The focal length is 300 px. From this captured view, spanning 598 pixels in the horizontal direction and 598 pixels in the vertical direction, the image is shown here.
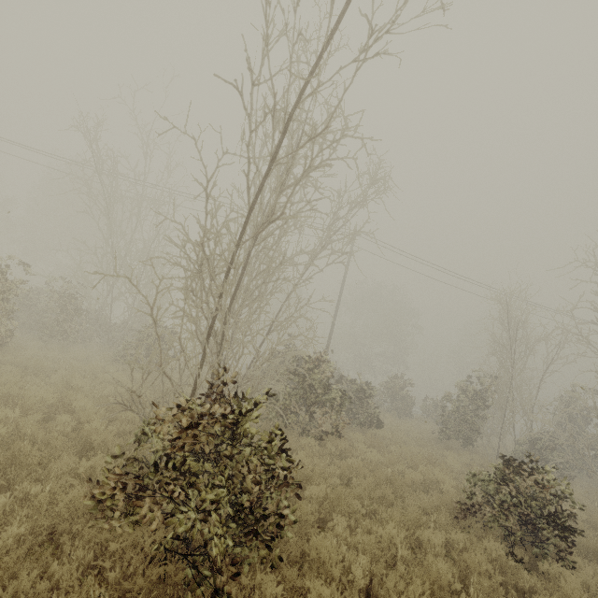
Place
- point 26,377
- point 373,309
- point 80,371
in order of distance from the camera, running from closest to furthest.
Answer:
1. point 26,377
2. point 80,371
3. point 373,309

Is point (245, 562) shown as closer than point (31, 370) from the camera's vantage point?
Yes

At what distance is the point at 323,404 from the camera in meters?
11.5

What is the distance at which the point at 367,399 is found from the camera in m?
14.4

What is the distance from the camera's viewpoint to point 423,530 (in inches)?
251

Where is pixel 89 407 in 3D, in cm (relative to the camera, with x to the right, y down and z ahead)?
(-567, 294, 808)

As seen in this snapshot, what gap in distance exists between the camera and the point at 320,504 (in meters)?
6.41

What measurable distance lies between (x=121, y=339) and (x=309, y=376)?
14281 millimetres

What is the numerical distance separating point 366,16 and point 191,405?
5.70 metres

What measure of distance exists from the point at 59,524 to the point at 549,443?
65.8 feet

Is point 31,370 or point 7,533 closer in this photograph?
point 7,533

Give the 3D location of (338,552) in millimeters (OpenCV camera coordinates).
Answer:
(639, 4083, 4812)

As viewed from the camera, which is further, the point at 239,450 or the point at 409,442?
the point at 409,442

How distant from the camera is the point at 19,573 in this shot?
3068 mm

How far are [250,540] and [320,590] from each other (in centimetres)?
128

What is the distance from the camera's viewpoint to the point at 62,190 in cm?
3350

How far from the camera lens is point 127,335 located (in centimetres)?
1936

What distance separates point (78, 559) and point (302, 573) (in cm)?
294

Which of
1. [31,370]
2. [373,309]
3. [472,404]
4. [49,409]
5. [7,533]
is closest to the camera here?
[7,533]

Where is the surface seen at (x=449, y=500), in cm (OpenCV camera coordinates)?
(375, 500, 743)
